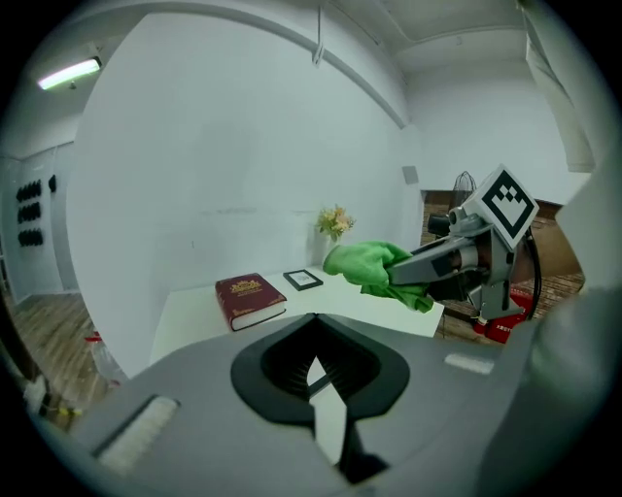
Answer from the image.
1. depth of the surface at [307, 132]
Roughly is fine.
Roughly 61 cm
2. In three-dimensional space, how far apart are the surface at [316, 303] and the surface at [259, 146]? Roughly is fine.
Roughly 63 cm
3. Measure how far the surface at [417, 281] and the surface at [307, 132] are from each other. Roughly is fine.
Roughly 78 cm
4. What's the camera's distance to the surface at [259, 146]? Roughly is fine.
Roughly 51 cm
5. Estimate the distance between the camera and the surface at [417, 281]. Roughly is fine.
Roughly 14 cm
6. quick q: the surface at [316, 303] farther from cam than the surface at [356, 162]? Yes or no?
No
